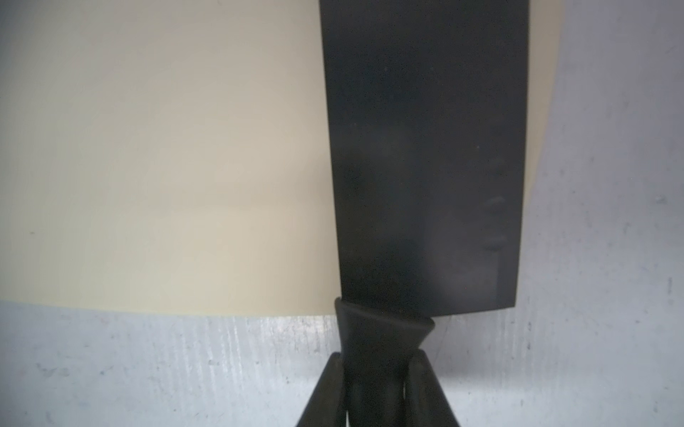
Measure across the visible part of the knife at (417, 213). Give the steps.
Real span ≈ 6.9 cm
Opposite edges: (335, 213), (521, 213)
Span in the image = 521 − 335 = 186 px
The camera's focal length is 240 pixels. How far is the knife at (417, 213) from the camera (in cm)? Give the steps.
Depth = focal length × real span ÷ span in the image = 240 × 6.9 ÷ 186 = 8.9 cm
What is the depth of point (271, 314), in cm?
10.2
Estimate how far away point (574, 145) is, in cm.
8.5
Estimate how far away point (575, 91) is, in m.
0.08
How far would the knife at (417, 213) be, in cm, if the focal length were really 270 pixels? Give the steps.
Depth = focal length × real span ÷ span in the image = 270 × 6.9 ÷ 186 = 10.0 cm
